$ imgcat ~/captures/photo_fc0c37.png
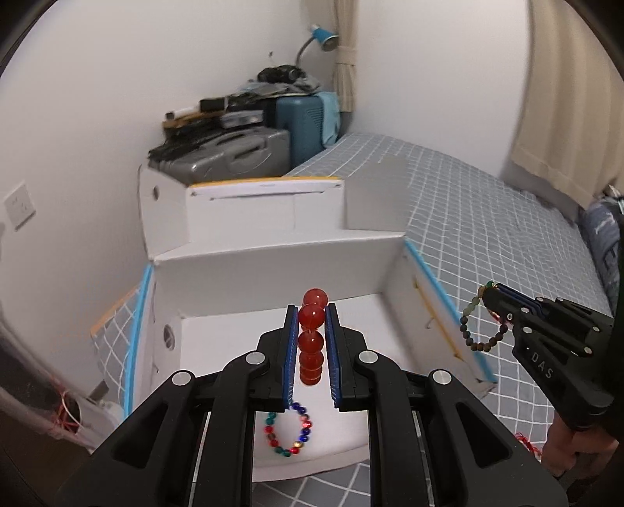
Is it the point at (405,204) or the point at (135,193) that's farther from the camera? the point at (135,193)
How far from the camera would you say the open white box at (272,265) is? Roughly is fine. 29 cm
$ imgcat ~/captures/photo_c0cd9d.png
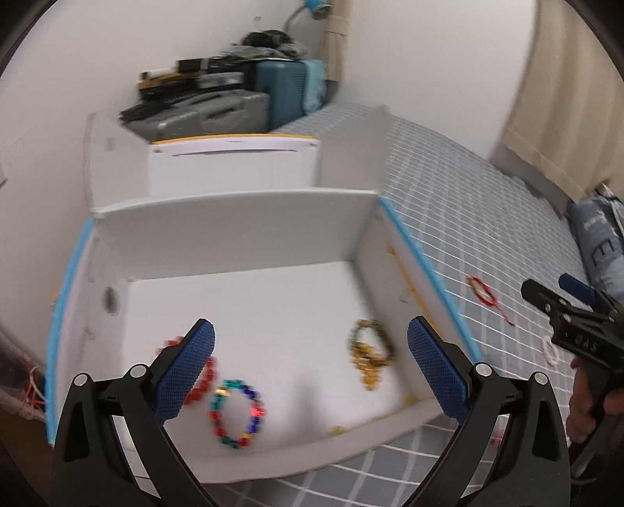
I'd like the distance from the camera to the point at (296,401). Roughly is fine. 22 cm
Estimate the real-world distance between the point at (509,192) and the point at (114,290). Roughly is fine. 126 cm
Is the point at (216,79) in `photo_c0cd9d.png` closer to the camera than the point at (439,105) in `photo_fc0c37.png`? yes
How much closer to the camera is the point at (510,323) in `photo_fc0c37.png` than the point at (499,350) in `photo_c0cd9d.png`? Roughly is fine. 15 cm
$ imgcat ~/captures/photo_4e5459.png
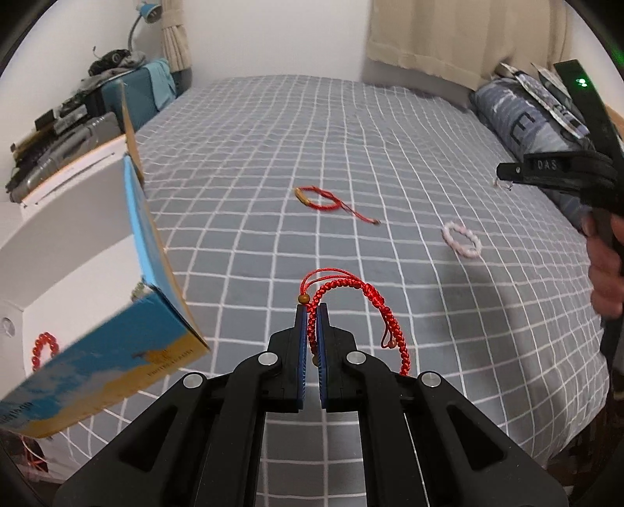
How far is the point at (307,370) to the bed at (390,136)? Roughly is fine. 64 cm
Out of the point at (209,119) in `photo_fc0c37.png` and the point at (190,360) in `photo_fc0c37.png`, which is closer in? the point at (190,360) in `photo_fc0c37.png`
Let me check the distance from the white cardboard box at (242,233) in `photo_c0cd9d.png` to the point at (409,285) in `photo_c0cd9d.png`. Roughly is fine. 19 cm
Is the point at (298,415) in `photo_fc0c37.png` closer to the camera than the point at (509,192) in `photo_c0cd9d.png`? yes
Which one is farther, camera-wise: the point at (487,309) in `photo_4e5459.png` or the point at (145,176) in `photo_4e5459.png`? the point at (145,176) in `photo_4e5459.png`
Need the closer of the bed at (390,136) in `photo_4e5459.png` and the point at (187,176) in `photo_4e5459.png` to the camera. the point at (187,176) in `photo_4e5459.png`
